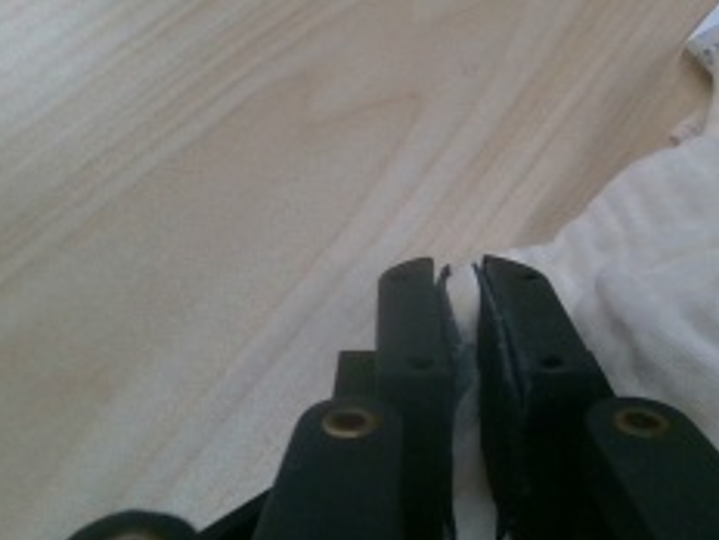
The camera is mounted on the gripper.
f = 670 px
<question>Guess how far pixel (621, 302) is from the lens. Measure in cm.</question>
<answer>9.9 cm</answer>
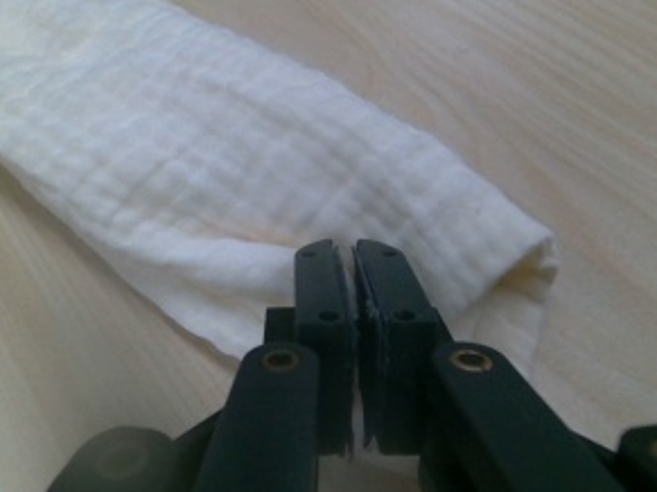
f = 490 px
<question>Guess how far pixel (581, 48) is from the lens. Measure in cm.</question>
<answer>15.1 cm</answer>
